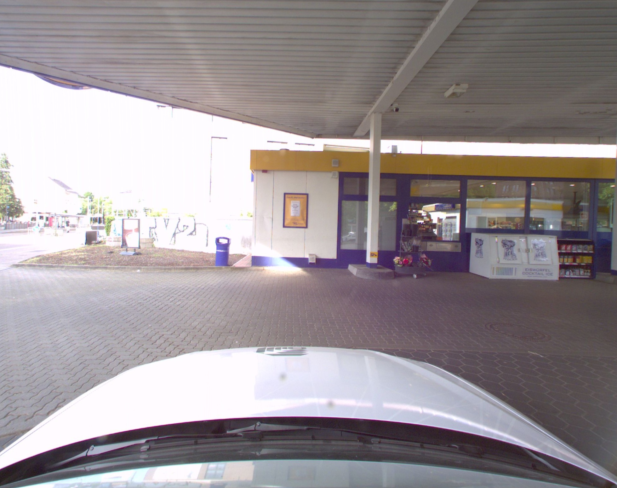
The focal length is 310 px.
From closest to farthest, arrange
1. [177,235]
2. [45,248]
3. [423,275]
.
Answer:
1. [423,275]
2. [177,235]
3. [45,248]

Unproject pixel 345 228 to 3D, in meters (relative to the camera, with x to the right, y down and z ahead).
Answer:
(1.10, -0.47, 9.55)

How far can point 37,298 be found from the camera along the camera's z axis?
5956 mm

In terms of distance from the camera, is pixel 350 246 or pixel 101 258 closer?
pixel 350 246

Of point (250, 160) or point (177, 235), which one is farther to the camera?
point (177, 235)

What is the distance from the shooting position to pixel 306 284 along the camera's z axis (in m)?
7.38

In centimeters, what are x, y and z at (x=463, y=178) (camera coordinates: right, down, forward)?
(459, -195, 965)

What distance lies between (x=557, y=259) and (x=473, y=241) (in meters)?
1.98

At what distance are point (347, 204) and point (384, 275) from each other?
2536 millimetres

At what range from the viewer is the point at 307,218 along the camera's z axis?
9.34 meters

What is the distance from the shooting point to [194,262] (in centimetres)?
1011

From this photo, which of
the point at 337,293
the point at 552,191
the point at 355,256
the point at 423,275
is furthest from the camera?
the point at 552,191

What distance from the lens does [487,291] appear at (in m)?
7.33

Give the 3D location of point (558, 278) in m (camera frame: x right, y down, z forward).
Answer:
(6.68, 0.89, 9.08)

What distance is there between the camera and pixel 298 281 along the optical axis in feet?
25.1

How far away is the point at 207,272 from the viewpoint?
8.78 meters

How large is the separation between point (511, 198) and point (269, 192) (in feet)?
39.3

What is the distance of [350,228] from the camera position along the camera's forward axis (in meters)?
9.57

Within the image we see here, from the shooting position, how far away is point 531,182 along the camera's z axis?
10013 millimetres

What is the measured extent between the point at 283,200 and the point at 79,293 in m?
5.76

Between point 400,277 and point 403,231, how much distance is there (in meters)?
1.27

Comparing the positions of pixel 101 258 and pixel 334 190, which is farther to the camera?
pixel 101 258

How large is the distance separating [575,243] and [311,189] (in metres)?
7.66
